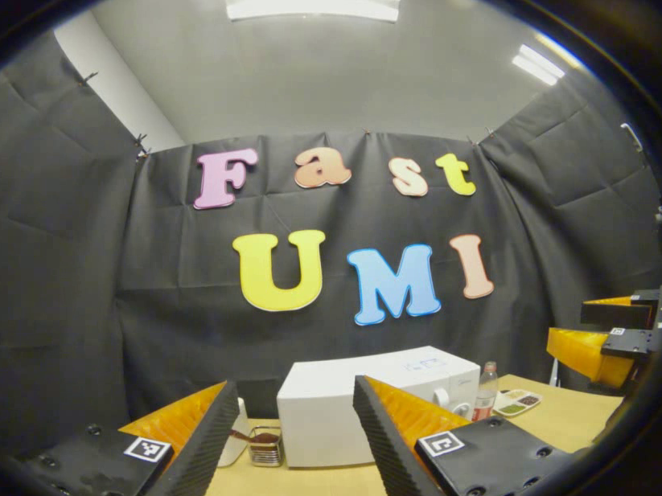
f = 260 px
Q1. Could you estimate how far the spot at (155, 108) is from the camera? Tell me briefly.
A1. From where the picture was taken, the spot at (155, 108) is about 178.0 cm away.

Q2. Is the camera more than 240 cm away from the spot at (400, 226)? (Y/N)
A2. N

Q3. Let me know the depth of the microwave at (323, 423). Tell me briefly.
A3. From the viewpoint of this photo, the microwave at (323, 423) is 39.3 cm away.

